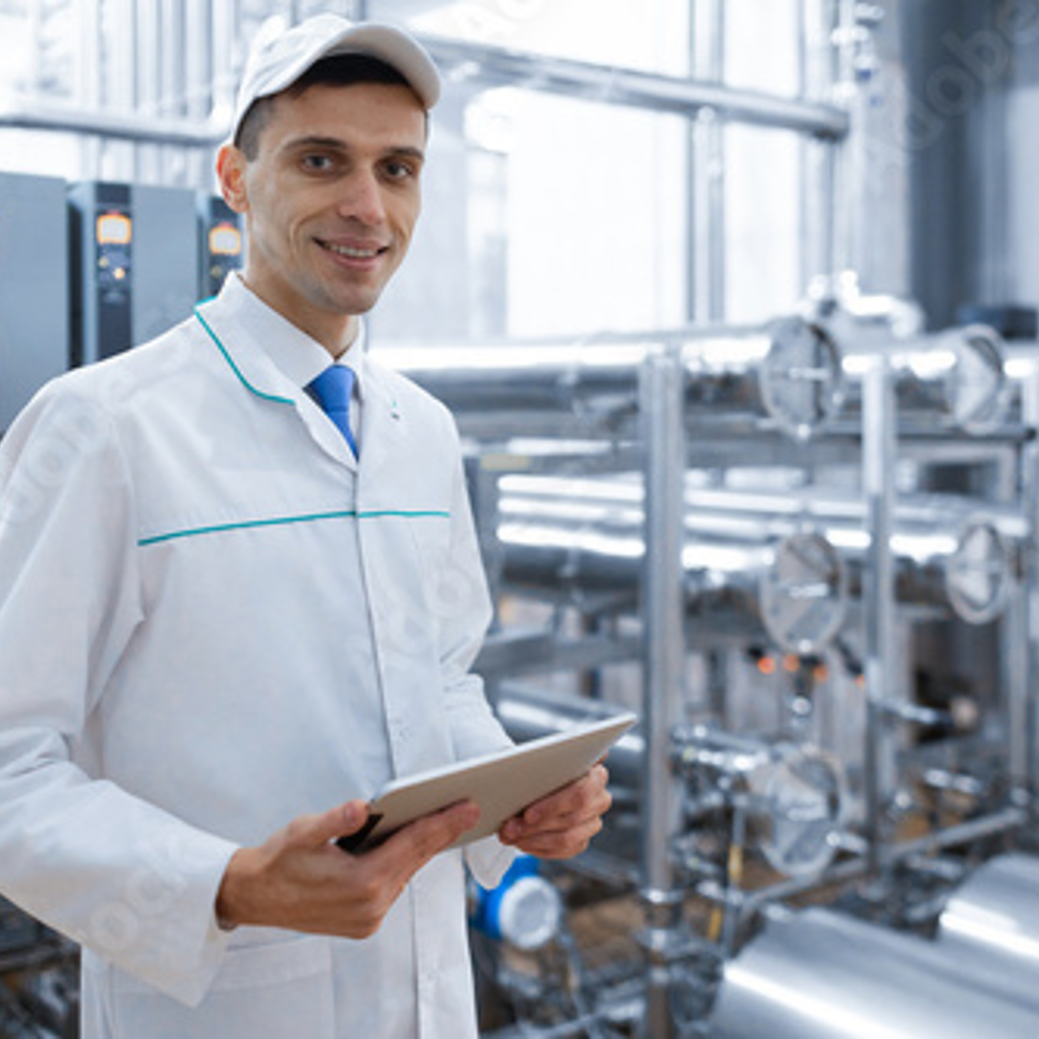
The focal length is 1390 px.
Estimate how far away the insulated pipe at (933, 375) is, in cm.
277.1
